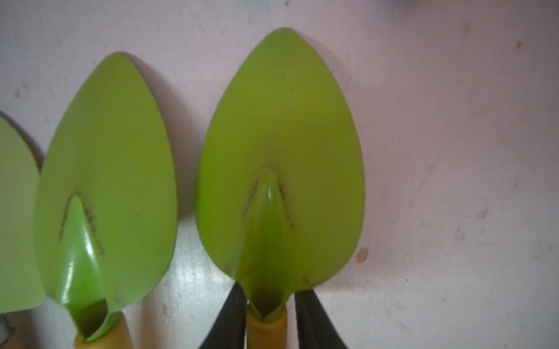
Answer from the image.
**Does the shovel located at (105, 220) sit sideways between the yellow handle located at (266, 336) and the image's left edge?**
Yes

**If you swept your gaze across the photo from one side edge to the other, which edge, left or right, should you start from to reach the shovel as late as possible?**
Right

